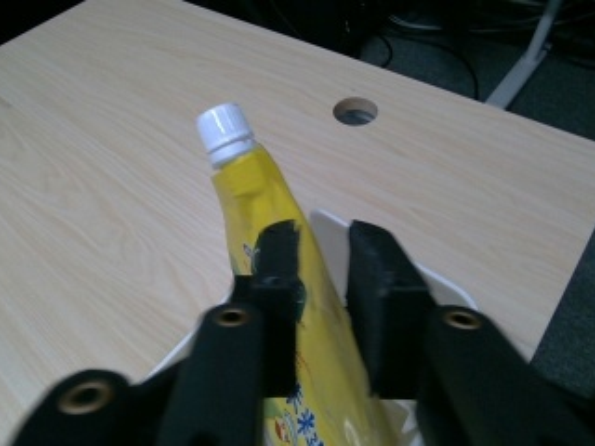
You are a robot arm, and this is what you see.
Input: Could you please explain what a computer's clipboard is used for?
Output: It temporarily holds copied or cut content so that it can be pasted somewhere else.
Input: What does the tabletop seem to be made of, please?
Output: It seems to be made of light wood or a wood-effect laminate.
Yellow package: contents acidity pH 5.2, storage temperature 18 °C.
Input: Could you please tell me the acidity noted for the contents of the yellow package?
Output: pH 5.2
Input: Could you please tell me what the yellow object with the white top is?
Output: It looks like a soft squeeze tube or pouch with a screw cap.
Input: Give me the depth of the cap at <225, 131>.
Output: ~0.150 metres
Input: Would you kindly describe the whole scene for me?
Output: A black two-fingered gripper is reaching around a yellow package that rests in a white container on a pale, wood-grained table. The table has a round hole in it, and some cables and a dark carpeted floor can be seen beyond its edge.
